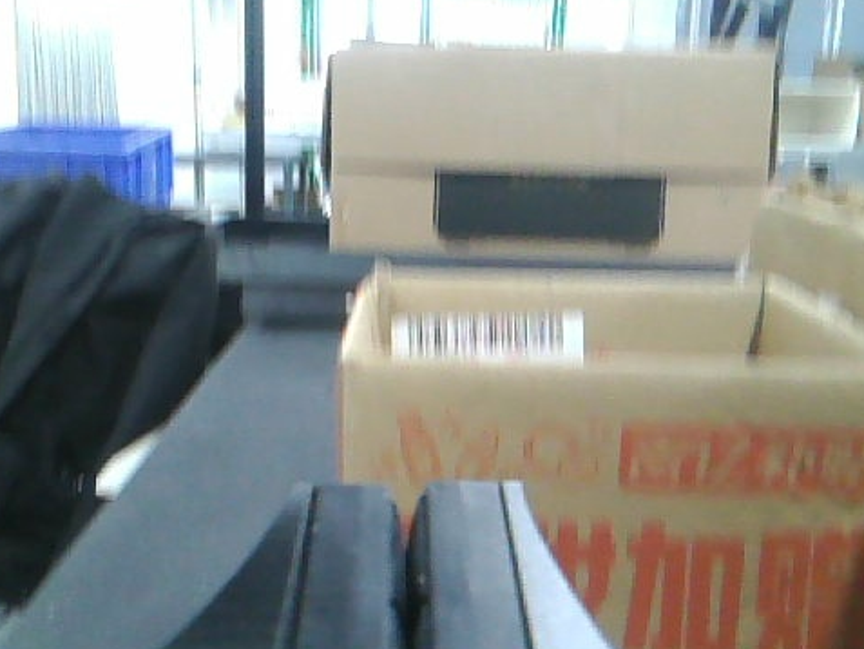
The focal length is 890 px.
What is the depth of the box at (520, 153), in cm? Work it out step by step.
True span ≈ 48.2 cm
Edge pixels: (330, 151), (770, 156)
Span in the image = √((770 − 330)² + (156 − 151)²) = 440 px
Distance from the camera = focal length × true span ÷ span in the image = 890 × 48.2 ÷ 440 = 97.5 cm
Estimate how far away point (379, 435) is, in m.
0.275
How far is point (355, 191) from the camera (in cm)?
99.4
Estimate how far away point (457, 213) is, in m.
0.982
